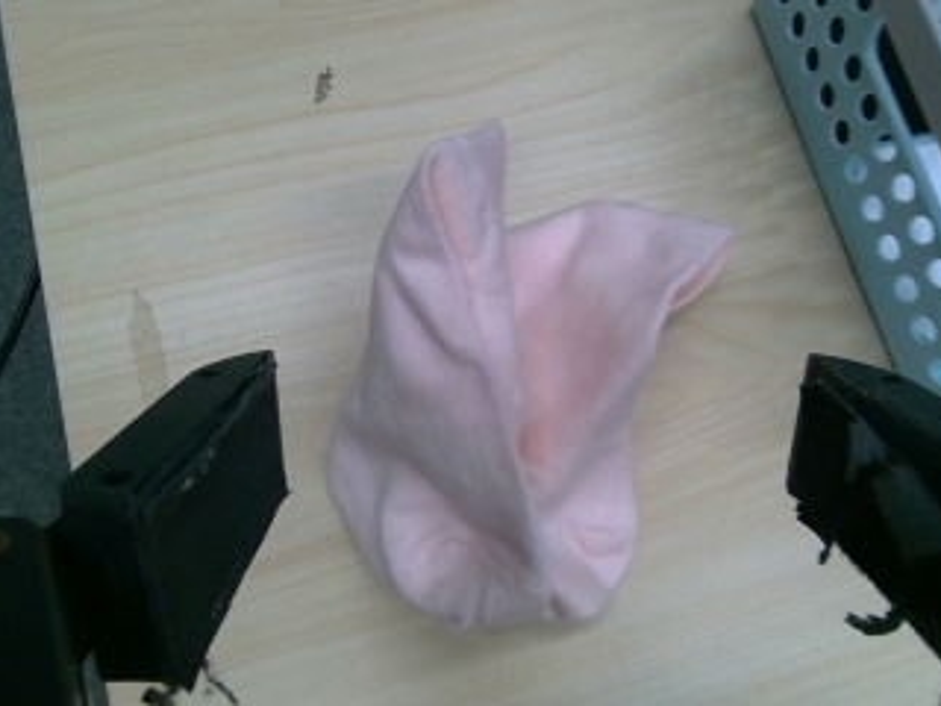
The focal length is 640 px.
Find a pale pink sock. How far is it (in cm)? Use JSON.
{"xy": [486, 480], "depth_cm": 16.7}
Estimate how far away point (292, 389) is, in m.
0.218
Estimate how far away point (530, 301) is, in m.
0.229
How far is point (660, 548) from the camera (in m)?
0.216
